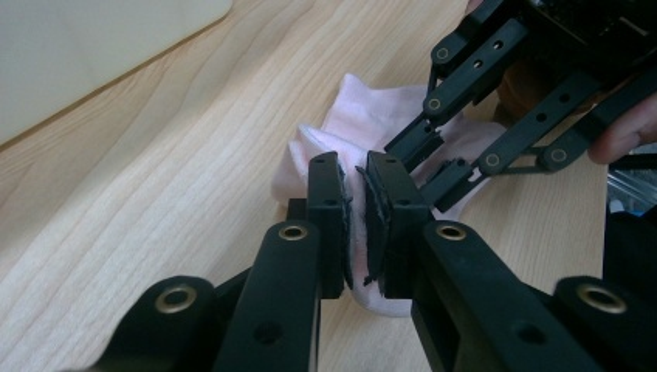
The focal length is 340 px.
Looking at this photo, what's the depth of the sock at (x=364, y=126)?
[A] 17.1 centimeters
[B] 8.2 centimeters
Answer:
A
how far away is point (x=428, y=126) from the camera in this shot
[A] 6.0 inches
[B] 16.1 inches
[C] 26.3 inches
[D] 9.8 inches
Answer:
A
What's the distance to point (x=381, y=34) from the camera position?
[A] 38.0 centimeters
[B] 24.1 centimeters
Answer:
B
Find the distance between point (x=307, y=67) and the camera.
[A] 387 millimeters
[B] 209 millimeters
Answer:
B
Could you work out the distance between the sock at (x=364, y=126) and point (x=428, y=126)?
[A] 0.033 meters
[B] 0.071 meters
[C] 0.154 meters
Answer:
A
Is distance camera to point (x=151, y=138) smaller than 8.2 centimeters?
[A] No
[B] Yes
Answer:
A
